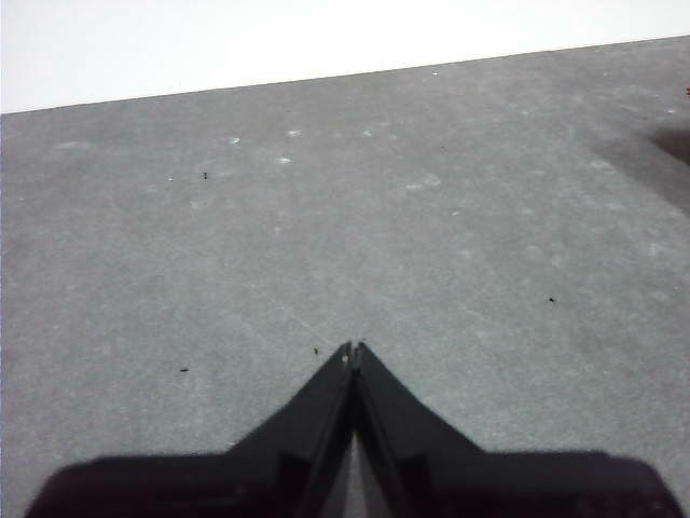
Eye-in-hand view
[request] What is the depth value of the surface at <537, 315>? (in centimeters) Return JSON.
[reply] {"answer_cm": 29.3}
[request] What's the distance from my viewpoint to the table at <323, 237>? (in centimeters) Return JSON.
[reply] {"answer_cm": 37.4}
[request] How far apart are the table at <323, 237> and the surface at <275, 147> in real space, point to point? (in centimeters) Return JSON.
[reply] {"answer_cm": 19.0}
